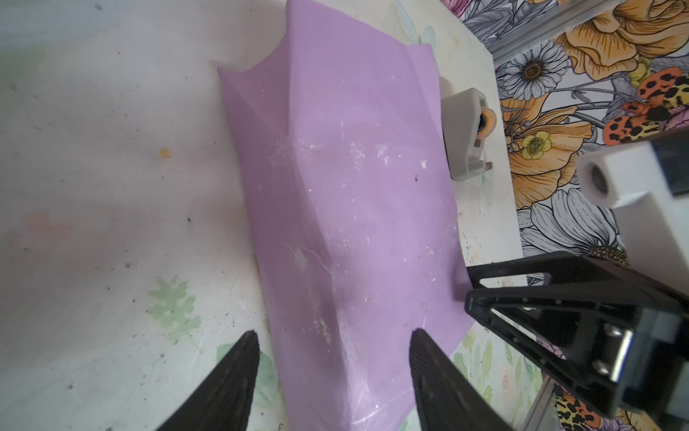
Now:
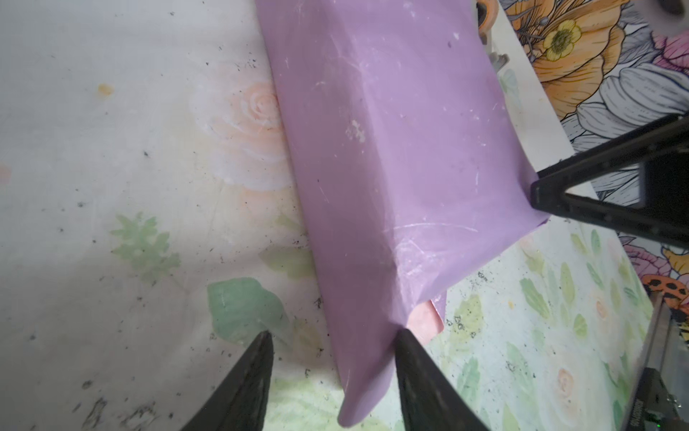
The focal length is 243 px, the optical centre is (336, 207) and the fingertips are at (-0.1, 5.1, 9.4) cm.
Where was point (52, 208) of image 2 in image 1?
[104, 267]
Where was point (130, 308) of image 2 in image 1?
[153, 364]
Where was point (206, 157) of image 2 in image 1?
[237, 227]
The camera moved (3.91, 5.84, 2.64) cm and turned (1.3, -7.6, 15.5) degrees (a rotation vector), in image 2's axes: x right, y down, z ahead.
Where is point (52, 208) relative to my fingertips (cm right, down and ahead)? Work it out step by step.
In image 1: (104, 267)
Lens distortion: small
Corrected for the turn = (104, 267) rotated by (-1.3, 7.6, -15.5) degrees = (179, 317)
Parallax in x = 179 - 52 = 127 px
Pixels from centre = 179 - 336 = -157 px
Depth = (focal length · move right - pixels from centre · move ahead) / parallax = (243 · 3.91 - (-157) · 2.64) / 127 = (950.13 - (-414.48)) / 127 = 1364.61 / 127 = 10.7 cm
Right of the camera = (x - centre x) · depth / focal length = (52 - 336) · 10.7 / 243 = -12.5 cm
Down from the camera = (y - centre y) · depth / focal length = (208 - 207) · 10.7 / 243 = 0.0 cm
From the fingertips = (right, down, depth) - fingertips = (-12.5, 0.0, 10.7) - (-0.1, 5.1, 9.4) = (-12.4, -5.1, 1.3) cm
Between the fingers? no
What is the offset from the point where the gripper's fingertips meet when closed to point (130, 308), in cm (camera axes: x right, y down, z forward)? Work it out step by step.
In image 1: (153, 364)
Lens distortion: small
Corrected for the turn = (153, 364) rotated by (-1.3, 7.6, -15.5) degrees = (241, 397)
Parallax in x = 241 - 130 = 111 px
Pixels from centre = 241 - 336 = -95 px
Depth = (focal length · move right - pixels from centre · move ahead) / parallax = (243 · 3.91 - (-95) · 2.64) / 111 = (950.13 - (-250.8)) / 111 = 1200.93 / 111 = 10.8 cm
Right of the camera ≈ -9.2 cm
Down from the camera ≈ 4.2 cm
From the fingertips = (right, down, depth) - fingertips = (-9.2, 4.2, 10.8) - (-0.1, 5.1, 9.4) = (-9.1, -0.9, 1.4) cm
Between the fingers? no
